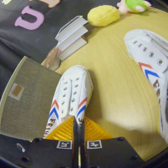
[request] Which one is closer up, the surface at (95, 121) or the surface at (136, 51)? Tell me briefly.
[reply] The surface at (136, 51) is the nearer one.
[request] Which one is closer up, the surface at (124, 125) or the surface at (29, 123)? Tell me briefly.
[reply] The surface at (124, 125) is the nearer one.
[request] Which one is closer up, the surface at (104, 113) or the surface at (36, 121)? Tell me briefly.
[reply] The surface at (104, 113) is the nearer one.
